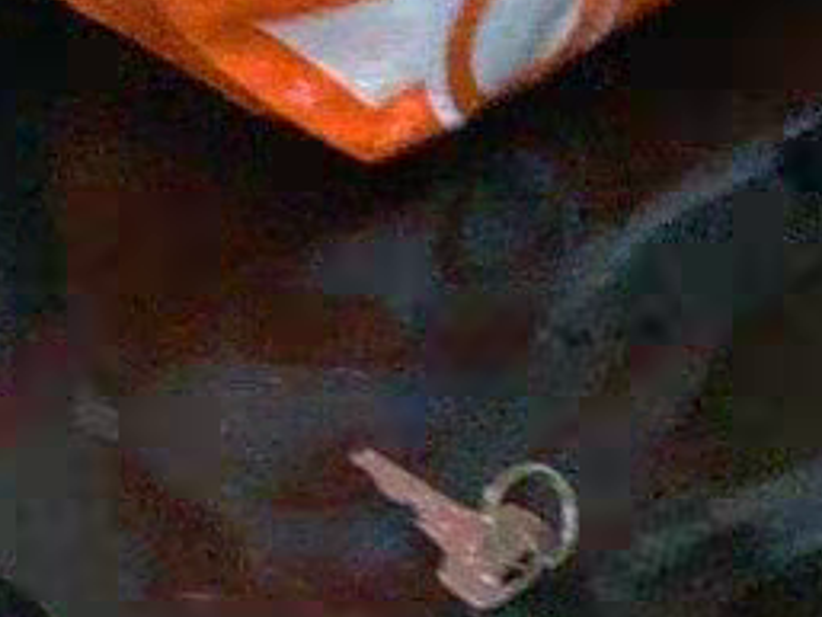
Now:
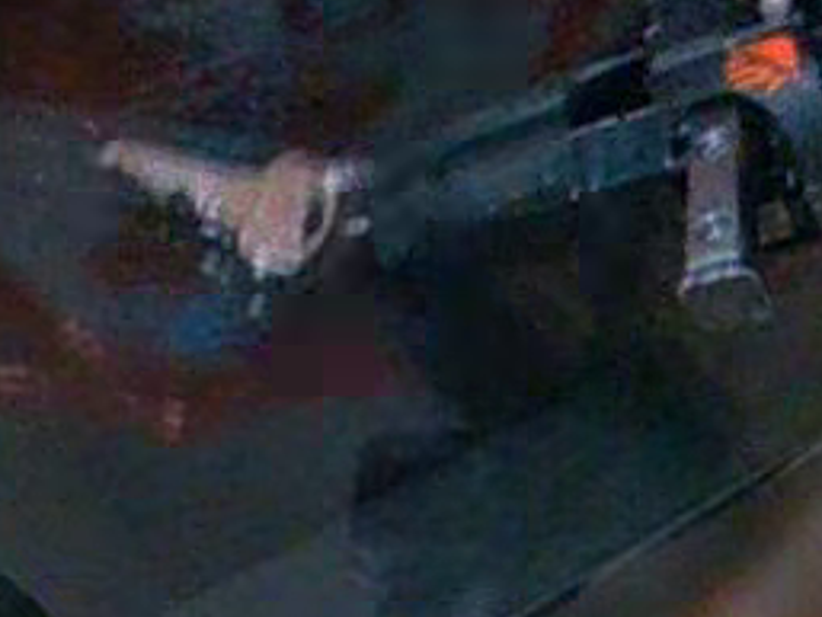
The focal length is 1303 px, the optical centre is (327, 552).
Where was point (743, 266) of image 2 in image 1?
moved
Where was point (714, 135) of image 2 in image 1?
moved
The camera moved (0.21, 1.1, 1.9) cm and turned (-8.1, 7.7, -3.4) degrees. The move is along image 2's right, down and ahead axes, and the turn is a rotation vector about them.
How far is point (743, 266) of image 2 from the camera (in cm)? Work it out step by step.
In image 1: it moved, so can't triangulate
Depth by eye ≈ 20.7 cm
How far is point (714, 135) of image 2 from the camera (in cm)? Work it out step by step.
In image 1: it moved, so can't triangulate
Depth by eye ≈ 21.6 cm
